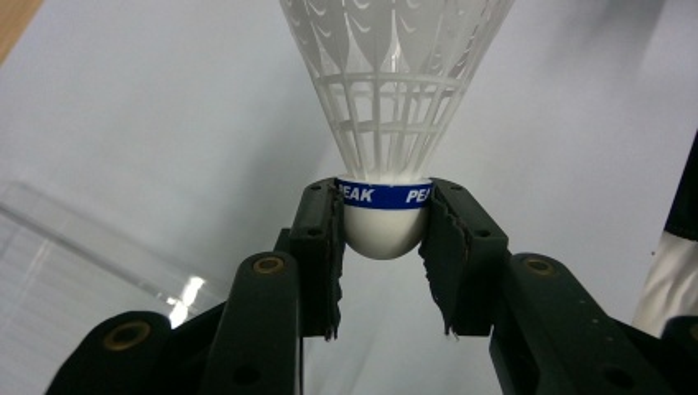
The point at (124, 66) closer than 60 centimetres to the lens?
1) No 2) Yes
2)
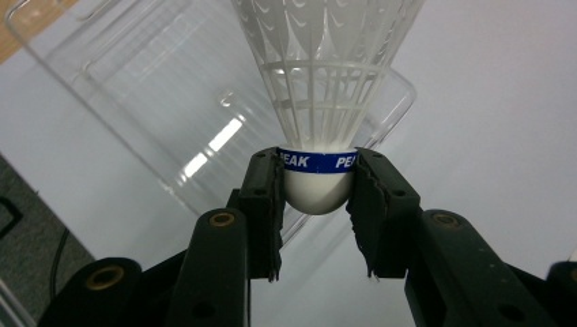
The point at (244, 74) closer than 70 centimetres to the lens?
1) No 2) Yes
2)
